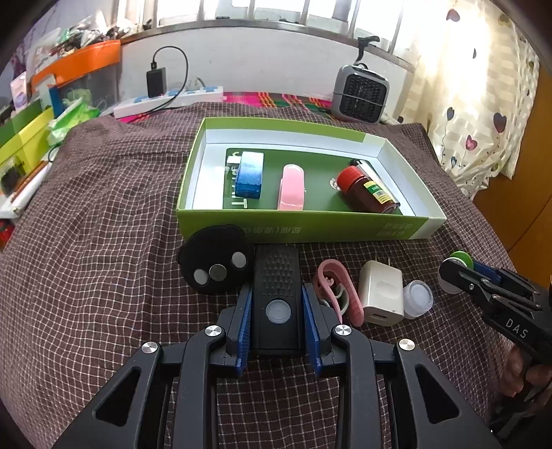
Question: What distance separates point (112, 313) from the camera? Give it in centimetres. Format: JSON
Answer: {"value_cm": 10.2}

Question: Point (206, 338) and point (366, 229): which is further from the camera? Format: JSON
Answer: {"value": "point (366, 229)"}

Question: Please estimate how far point (385, 369) lies from point (124, 120). Give it in centimetres. Format: JSON
Answer: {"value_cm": 50.4}

Question: how far apart point (277, 348) and point (112, 313)
Give it in centimetres. Format: JSON
Answer: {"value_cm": 10.8}

Question: please estimate depth for point (277, 348)
Give it in centimetres. Format: JSON
Answer: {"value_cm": 9.0}

Question: how far between point (140, 209) and point (206, 338)
Give it in centimetres. Format: JSON
Answer: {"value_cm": 14.3}

Question: Looking from the camera, how much further away is point (124, 120) than point (140, 209)? Give it in centimetres. Format: JSON
Answer: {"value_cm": 14.0}

Question: Can you tell how far point (385, 369) is from the camera? Give it in centimetres. Format: JSON
Answer: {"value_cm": 6.1}

